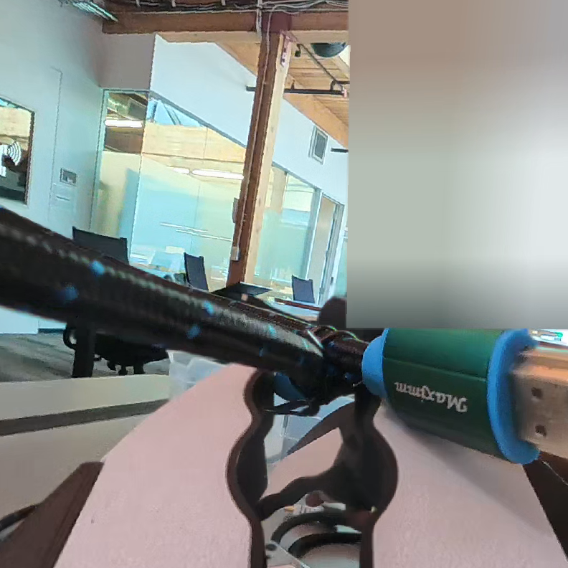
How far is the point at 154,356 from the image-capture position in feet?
10.63

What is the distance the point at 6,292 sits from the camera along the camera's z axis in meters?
0.06

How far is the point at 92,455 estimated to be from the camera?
1.723 feet

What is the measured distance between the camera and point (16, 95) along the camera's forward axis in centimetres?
544.5

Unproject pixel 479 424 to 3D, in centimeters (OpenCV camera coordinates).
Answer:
(2.7, 2.0, 7.6)

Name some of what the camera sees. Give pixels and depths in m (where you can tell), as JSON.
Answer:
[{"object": "braided cable", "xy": [1, 230]}, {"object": "green plug", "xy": [441, 387], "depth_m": 0.081}]

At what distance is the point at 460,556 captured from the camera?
0.07 meters

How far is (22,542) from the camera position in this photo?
0.08m

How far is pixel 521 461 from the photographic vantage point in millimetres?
76

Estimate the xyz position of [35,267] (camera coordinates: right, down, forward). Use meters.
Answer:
(-0.024, -0.001, 0.060)

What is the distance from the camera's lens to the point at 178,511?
8.0cm
